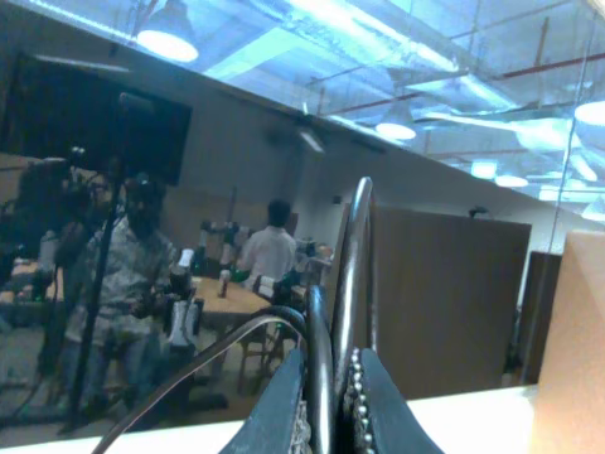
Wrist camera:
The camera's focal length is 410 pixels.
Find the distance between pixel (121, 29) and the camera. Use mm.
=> It's roughly 491 millimeters from the lens.
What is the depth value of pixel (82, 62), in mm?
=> About 472 millimeters from the camera.
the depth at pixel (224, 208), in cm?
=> It's roughly 57 centimeters from the lens.
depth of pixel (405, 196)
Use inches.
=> Roughly 28 inches from the viewpoint.
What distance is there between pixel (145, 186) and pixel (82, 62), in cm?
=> About 15 centimeters apart.
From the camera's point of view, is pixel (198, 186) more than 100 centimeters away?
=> No.
